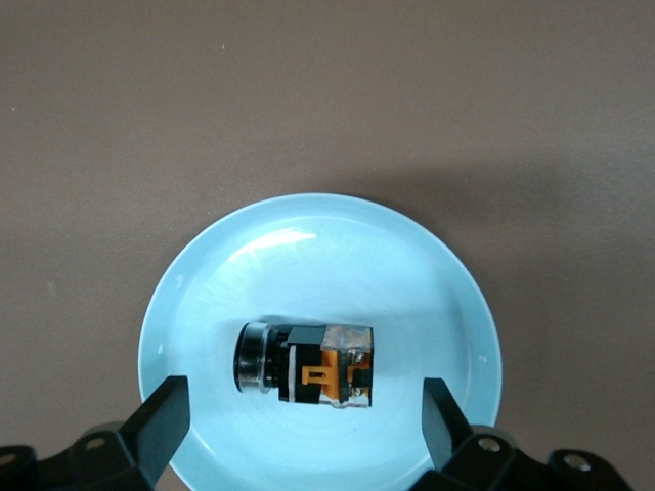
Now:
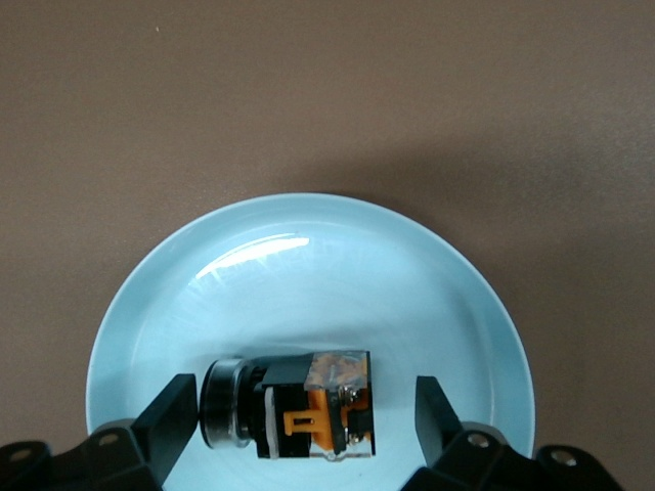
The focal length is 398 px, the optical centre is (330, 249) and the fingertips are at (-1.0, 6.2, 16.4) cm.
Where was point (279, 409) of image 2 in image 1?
[298, 363]
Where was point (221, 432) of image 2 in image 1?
[250, 379]
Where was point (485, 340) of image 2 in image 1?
[468, 328]
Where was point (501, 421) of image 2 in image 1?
[474, 395]
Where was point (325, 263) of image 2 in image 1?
[344, 252]
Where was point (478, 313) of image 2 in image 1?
[464, 306]
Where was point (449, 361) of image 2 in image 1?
[437, 342]
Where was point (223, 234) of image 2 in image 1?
[261, 221]
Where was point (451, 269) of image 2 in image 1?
[446, 267]
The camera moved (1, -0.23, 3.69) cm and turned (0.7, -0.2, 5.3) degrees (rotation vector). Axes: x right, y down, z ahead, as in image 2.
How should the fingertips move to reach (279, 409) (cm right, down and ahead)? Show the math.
Same point in image 1: (298, 363)
Lens distortion: small
With the camera's turn undone = (298, 363) rotated by (-0.7, 0.2, -5.3) degrees = (310, 371)
Disparity in y = 371 − 409 = -38 px
Pixels from centre = 371 − 249 = 122 px
Depth = (focal length × move down − pixels from centre × move ahead) ÷ disparity = (398 × (-0.23) − 122 × 3.69) ÷ (-38) = (-91.54 − 450.18) ÷ (-38) = -541.72 ÷ (-38) = 14.3 cm
Right of the camera = (x − centre x) × depth ÷ focal length = (279 − 330) × 14.3 ÷ 398 = -1.8 cm
Down from the camera = (y − centre y) × depth ÷ focal length = (409 − 249) × 14.3 ÷ 398 = 5.7 cm
From the fingertips = (right, down, depth) − fingertips = (-1.8, 5.7, 14.3) − (-1.0, 6.2, 16.4) = (-0.8, -0.5, -2.1) cm
Between the fingers? yes
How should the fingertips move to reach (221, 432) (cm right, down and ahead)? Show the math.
Same point in image 1: (250, 379)
Lens distortion: small
With the camera's turn undone = (250, 379) rotated by (-0.7, 0.2, -5.3) degrees = (264, 391)
Disparity in x = 264 − 221 = 43 px
Pixels from centre = 264 − 330 = -66 px
Depth = (focal length × move right − pixels from centre × move ahead) ÷ disparity = (398 × 1 − (-66) × 3.69) ÷ 43 = (398 − (-243.54)) ÷ 43 = 641.54 ÷ 43 = 14.9 cm
Right of the camera = (x − centre x) × depth ÷ focal length = (221 − 330) × 14.9 ÷ 398 = -4.1 cm
Down from the camera = (y − centre y) × depth ÷ focal length = (432 − 249) × 14.9 ÷ 398 = 6.9 cm
From the fingertips = (right, down, depth) − fingertips = (-4.1, 6.9, 14.9) − (-1.0, 6.2, 16.4) = (-3.1, 0.7, -1.5) cm
Between the fingers? maybe
